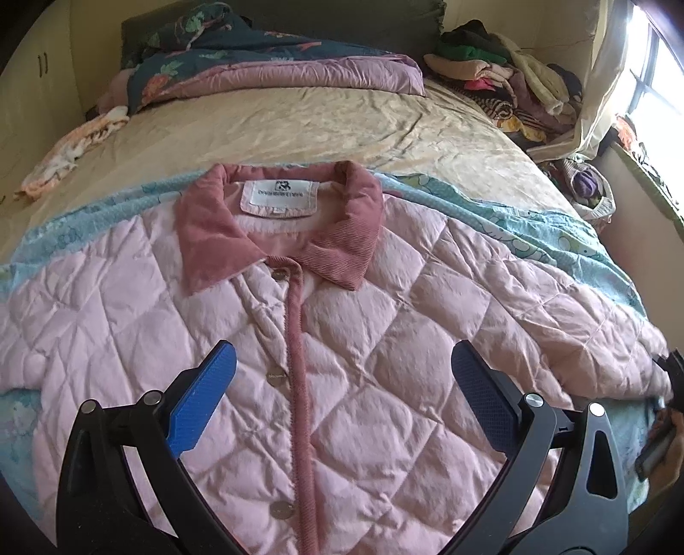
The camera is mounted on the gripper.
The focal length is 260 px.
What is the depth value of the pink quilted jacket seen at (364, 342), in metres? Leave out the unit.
0.199
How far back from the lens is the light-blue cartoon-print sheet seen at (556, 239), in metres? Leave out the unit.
0.344
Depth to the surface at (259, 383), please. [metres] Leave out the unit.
0.171
